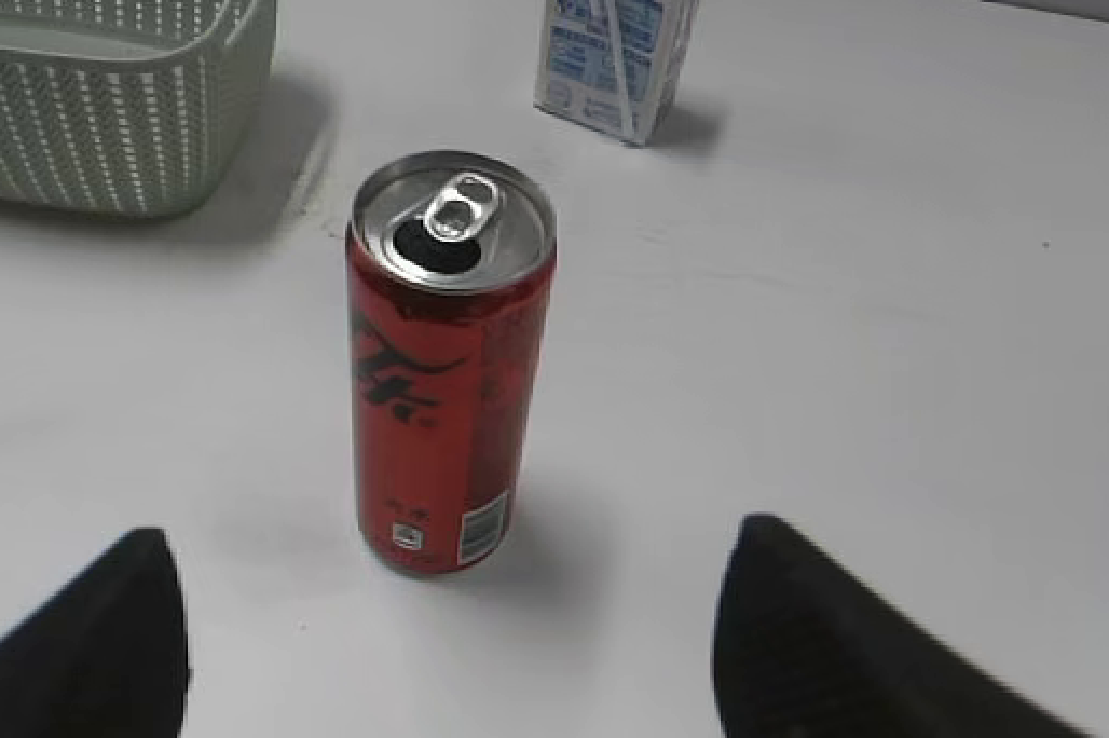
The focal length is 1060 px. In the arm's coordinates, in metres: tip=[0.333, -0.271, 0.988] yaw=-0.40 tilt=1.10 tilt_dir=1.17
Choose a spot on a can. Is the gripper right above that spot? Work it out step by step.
Can: at (452, 231)
Spot straight below the gripper: below the image
Offset right in the image: about 0.001 m
Offset up in the image: about 0.138 m
Image right, in the arm's axes = (cos(yaw), sin(yaw)) = (cos(-0.40), sin(-0.40)) = (0.921, -0.389)
Image up, in the arm's axes = (-sin(yaw), cos(yaw)) = (0.389, 0.921)
Move = offset right * image right + offset up * image up = 0.001 * (0.921, -0.389) + 0.138 * (0.389, 0.921) = (0.055, 0.127) m
Goal = tip + move = (0.333, -0.271) + (0.055, 0.127) = (0.388, -0.144) m
Distance to move = sqrt(0.055^2 + 0.127^2) = 0.138 m
Lined up (within 0.02 m)? 0.138 >= 0.02, so no
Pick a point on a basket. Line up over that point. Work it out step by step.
Basket: at (59, 59)
Spot straight below the gripper: below the image
Offset right in the image: about -0.135 m
Offset up in the image: about 0.272 m
Image right, in the arm's axes = (cos(yaw), sin(yaw)) = (cos(-0.40), sin(-0.40)) = (0.921, -0.389)
Image up, in the arm's axes = (-sin(yaw), cos(yaw)) = (0.389, 0.921)
Move = offset right * image right + offset up * image up = -0.135 * (0.921, -0.389) + 0.272 * (0.389, 0.921) = (-0.019, 0.303) m
Goal = tip + move = (0.333, -0.271) + (-0.019, 0.303) = (0.314, 0.032) m
Distance to move = sqrt((-0.019)^2 + 0.303^2) = 0.304 m
Lined up before moving (within 0.02 m)? 0.304 >= 0.02, so no
